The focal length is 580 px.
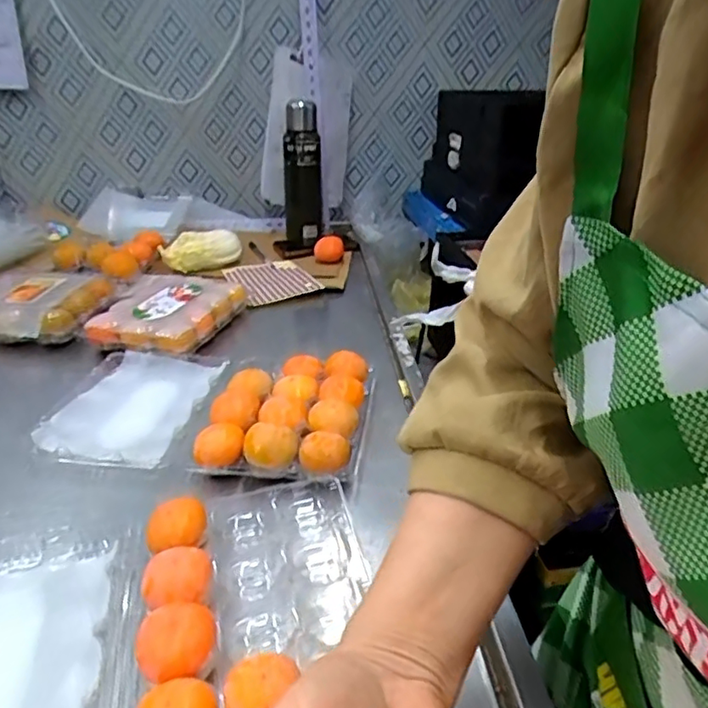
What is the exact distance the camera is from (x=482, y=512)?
0.300m

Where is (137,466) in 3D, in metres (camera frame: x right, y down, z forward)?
(-0.211, 0.109, 0.566)

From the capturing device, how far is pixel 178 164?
49.58 inches

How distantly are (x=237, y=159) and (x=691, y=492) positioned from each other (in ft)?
4.067

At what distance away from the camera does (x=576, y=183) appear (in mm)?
239

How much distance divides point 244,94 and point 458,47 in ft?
1.556

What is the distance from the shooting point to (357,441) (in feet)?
1.949

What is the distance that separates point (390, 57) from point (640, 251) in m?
1.193

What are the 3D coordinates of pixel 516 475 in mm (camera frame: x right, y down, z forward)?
(86, 65, 308)

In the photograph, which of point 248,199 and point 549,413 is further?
point 248,199

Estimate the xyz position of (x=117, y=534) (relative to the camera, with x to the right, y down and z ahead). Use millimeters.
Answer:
(-205, 157, 505)

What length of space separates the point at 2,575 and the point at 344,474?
28.9cm

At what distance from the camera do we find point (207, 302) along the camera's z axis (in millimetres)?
841

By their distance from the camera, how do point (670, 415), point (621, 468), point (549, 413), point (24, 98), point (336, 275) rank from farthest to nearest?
point (24, 98) > point (336, 275) > point (549, 413) > point (621, 468) > point (670, 415)

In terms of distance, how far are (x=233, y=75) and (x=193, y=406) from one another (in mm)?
865

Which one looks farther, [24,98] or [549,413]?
[24,98]

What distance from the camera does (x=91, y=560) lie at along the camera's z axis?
473 mm

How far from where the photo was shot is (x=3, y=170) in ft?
4.043

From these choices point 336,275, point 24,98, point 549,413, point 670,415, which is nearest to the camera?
point 670,415

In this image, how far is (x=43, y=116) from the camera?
1.196m

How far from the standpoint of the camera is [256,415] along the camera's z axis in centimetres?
59.5

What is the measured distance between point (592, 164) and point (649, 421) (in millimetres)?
103

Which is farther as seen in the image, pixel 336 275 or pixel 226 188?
pixel 226 188
